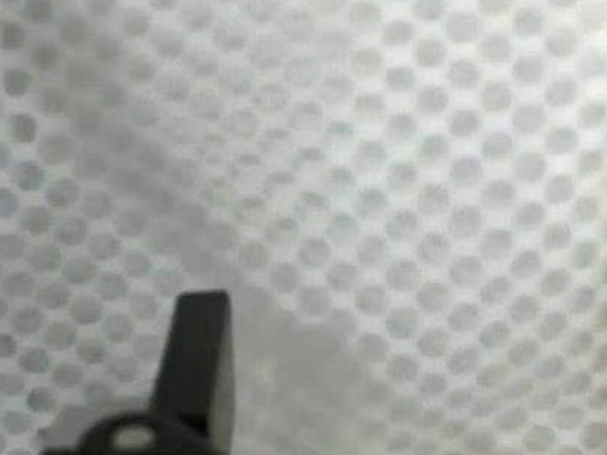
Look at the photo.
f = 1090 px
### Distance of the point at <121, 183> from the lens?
180 mm.

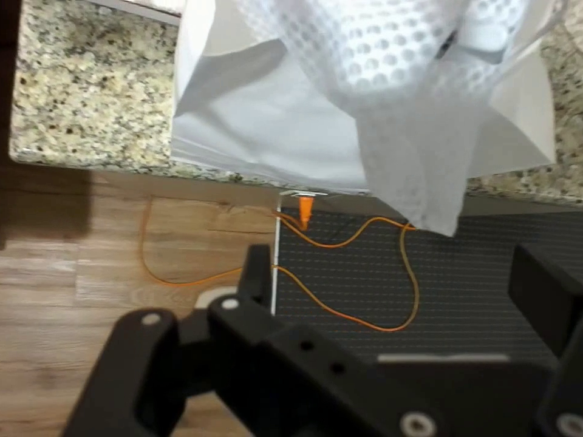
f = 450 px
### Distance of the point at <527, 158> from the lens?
261 mm.

